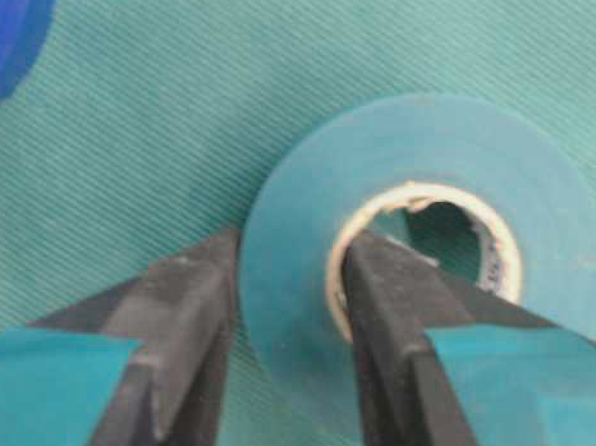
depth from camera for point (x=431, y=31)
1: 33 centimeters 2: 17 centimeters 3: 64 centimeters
2
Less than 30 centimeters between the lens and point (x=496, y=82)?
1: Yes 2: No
1
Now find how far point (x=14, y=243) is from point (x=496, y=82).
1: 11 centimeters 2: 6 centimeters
1
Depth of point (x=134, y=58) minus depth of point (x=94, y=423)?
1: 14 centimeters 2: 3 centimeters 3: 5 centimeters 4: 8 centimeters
4
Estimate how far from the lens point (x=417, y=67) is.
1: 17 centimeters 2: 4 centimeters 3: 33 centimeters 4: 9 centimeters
1
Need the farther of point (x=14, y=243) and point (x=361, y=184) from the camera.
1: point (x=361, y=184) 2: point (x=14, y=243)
2
